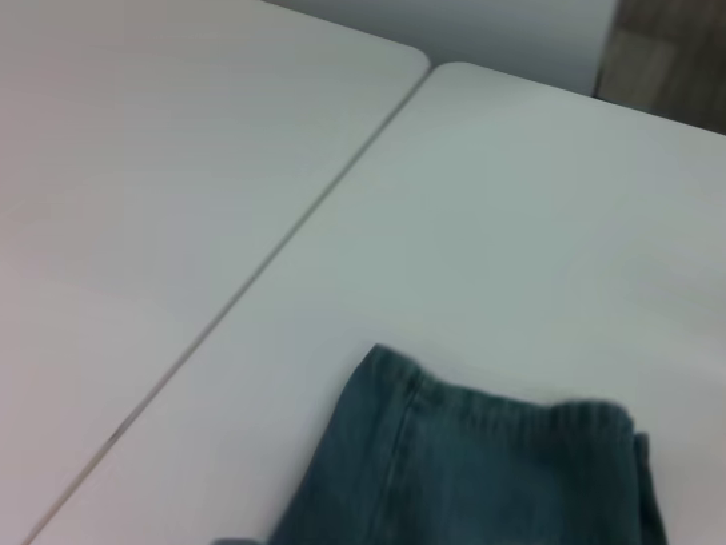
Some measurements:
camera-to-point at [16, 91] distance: 735 mm
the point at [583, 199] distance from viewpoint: 646 mm
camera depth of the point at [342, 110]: 726 mm
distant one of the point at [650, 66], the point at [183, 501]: The point at [650, 66]
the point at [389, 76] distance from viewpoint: 764 mm
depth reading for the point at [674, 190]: 654 mm
